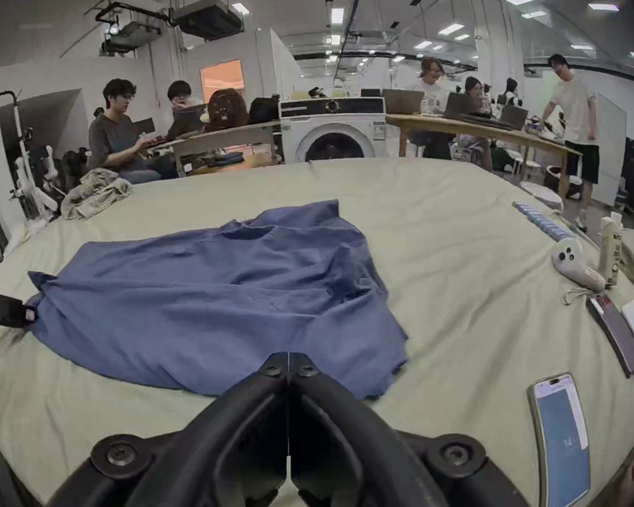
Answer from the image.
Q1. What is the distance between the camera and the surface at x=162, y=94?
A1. 4.22 metres from the camera.

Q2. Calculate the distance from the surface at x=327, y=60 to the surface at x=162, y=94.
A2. 4.87 metres

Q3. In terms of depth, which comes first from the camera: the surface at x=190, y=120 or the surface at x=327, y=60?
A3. Looks like the surface at x=190, y=120.

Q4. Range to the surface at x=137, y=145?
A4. About 1.24 metres from the camera.

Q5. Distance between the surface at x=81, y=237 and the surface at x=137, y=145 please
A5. roughly 1.16 metres

